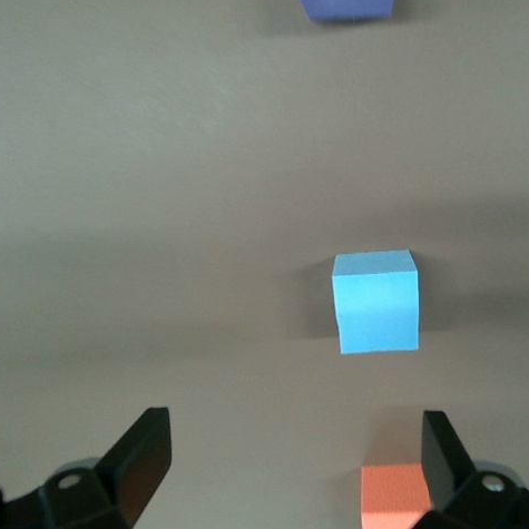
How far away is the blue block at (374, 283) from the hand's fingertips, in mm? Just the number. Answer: 146
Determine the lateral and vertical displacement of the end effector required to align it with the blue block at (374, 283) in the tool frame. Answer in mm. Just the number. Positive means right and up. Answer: (43, 31)
